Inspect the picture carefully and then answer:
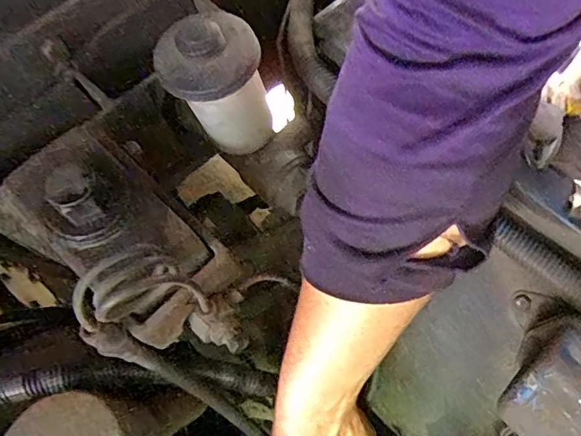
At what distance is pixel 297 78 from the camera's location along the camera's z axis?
13.98 inches

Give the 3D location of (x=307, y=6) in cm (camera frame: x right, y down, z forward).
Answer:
(1.7, -16.2, 40.3)

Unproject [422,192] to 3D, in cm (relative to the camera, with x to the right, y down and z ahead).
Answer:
(6.8, -1.3, 24.9)

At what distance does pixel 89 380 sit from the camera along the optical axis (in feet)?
1.236

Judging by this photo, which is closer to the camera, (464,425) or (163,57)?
(163,57)

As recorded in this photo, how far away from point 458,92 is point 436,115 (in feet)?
0.047

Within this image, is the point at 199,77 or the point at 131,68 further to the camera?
the point at 131,68

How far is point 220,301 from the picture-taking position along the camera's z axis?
32.9cm

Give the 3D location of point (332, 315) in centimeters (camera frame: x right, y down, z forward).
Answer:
(2.7, 5.8, 30.1)

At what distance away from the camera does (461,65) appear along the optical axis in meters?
0.229

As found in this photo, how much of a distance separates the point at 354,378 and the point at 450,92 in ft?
0.616

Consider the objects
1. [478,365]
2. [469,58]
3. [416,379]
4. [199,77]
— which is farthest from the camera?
[416,379]

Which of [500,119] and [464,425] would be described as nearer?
[500,119]

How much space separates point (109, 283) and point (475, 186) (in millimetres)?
185

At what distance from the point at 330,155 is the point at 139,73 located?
20.3 cm

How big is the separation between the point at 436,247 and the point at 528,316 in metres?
0.101

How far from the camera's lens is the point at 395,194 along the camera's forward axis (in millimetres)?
251

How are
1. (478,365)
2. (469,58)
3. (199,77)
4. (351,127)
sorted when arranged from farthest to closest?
(478,365)
(199,77)
(351,127)
(469,58)

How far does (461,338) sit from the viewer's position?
354 mm

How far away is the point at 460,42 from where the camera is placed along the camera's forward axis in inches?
8.79

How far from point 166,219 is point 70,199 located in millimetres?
47

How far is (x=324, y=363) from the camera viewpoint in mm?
311

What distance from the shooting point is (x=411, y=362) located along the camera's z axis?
387mm
